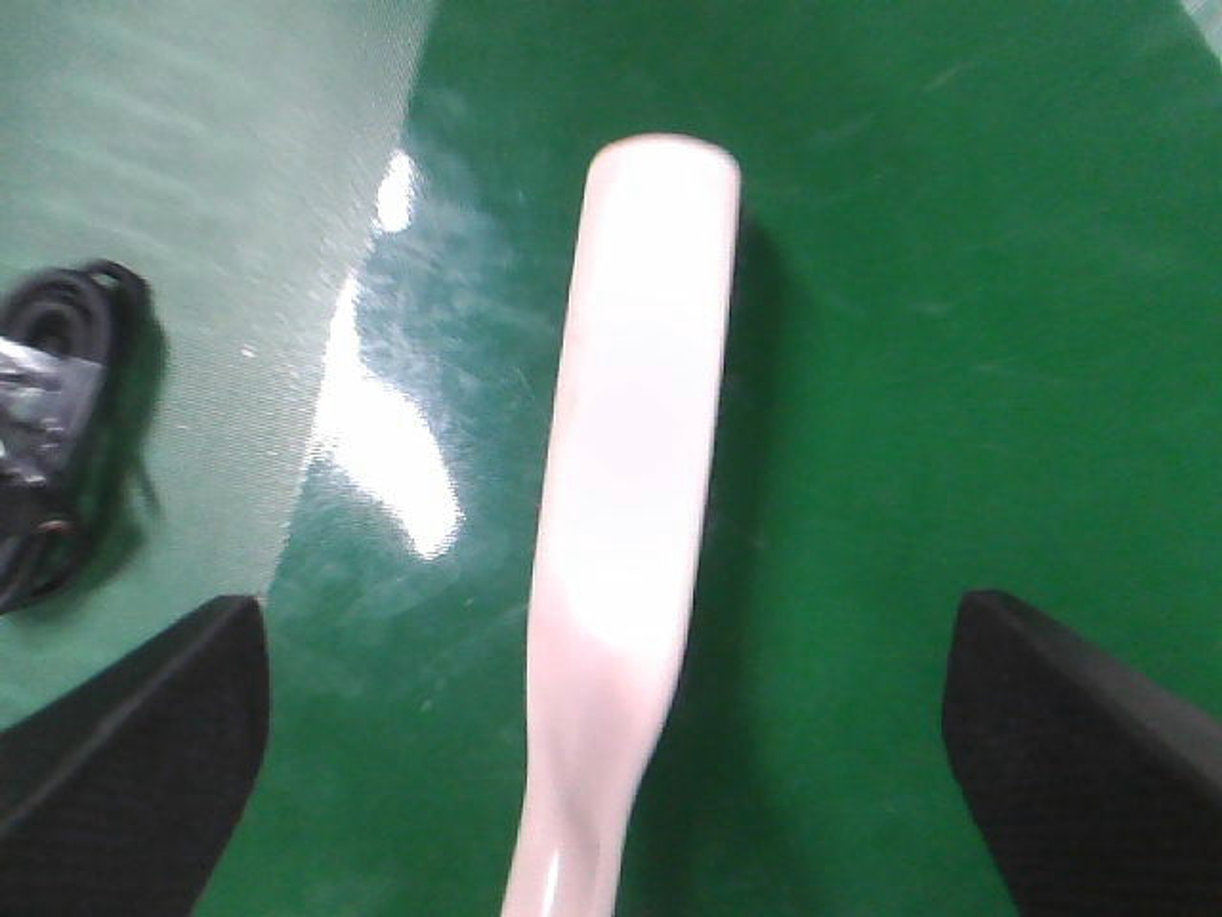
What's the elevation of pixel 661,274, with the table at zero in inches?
2 inches.

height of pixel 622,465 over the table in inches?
2 inches.

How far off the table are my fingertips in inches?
6 inches.

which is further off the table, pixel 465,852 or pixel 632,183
Pixel 632,183.

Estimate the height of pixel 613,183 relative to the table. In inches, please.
2 inches.

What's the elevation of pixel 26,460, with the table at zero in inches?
1 inch.

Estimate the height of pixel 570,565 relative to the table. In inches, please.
2 inches.

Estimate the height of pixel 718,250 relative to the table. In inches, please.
2 inches.

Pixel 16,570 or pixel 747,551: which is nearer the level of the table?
Pixel 747,551.

